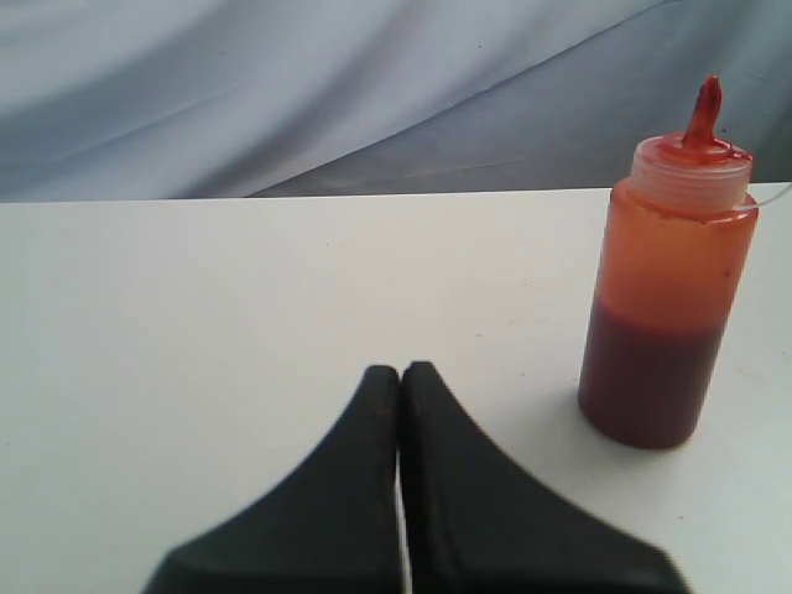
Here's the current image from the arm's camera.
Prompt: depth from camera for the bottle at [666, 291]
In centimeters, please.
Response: About 31.1 cm

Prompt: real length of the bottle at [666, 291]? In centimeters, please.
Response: About 20.5 cm

